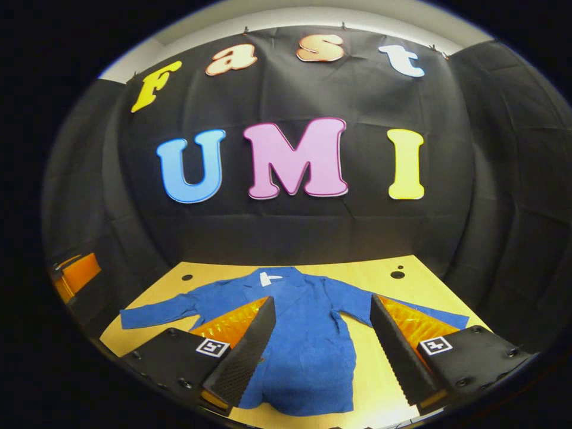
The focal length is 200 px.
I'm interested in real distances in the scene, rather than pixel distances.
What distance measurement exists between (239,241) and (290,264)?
233 millimetres

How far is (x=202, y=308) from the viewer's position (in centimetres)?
47.0

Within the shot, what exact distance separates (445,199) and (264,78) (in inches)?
36.98

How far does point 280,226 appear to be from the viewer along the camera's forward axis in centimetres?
70.3

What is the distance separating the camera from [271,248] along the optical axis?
0.738 m

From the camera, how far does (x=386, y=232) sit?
661 millimetres

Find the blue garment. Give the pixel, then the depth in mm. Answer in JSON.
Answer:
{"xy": [307, 333], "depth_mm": 361}

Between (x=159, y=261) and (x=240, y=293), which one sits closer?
(x=240, y=293)

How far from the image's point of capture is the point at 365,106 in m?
0.552

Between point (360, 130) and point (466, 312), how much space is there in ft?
2.460

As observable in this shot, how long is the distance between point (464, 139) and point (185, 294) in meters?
1.336

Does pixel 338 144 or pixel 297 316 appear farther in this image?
pixel 338 144

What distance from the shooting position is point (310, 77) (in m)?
0.554

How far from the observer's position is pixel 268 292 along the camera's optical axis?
569 mm

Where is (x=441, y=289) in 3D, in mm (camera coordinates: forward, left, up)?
(406, -475, -273)

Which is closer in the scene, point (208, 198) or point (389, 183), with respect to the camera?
point (389, 183)

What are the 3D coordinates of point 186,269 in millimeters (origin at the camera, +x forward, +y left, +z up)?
(755, 463, -270)

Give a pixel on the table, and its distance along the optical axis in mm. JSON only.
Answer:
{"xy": [366, 274], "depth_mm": 605}

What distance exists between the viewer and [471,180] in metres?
0.540
